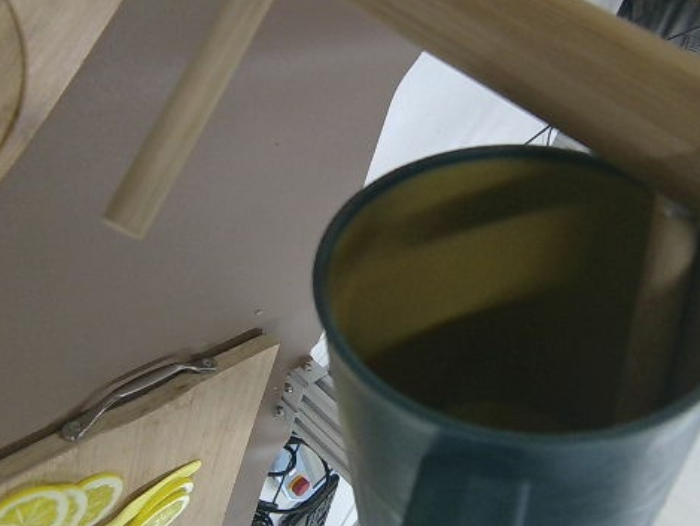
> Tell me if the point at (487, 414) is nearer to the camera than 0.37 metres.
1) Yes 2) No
1)
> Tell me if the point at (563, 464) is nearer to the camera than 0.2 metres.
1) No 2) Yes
2)
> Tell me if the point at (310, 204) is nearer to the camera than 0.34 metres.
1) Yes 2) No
2)
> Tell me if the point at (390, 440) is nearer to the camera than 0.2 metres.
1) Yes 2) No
1)
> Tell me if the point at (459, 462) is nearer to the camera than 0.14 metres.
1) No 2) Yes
2)
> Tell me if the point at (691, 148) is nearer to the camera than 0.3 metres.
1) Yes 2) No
1)
